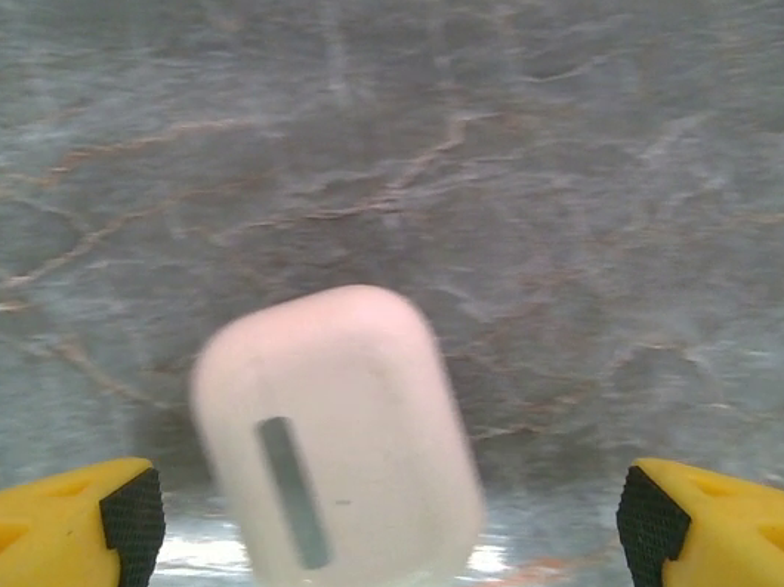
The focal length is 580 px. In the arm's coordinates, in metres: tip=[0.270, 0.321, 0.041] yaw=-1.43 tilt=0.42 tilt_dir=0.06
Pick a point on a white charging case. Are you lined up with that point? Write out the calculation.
White charging case: pixel (326, 413)
Going straight down, the gripper lands at: (390, 471)
Offset right in the picture ≈ -0.011 m
Offset up in the picture ≈ 0.011 m
Picture right, in the arm's axes = (cos(yaw), sin(yaw)) = (cos(-1.43), sin(-1.43)) = (0.140, -0.990)
Picture up, in the arm's axes = (-sin(yaw), cos(yaw)) = (0.990, 0.140)
Move = offset right × picture right + offset up × picture up = -0.011 × (0.140, -0.990) + 0.011 × (0.990, 0.140) = (0.009, 0.012) m
New position = tip + move = (0.270, 0.321) + (0.009, 0.012) = (0.279, 0.333) m
Distance to move = √(0.009² + 0.012²) = 0.015 m
Lined up (within 0.02 m)? 0.015 < 0.02, so yes
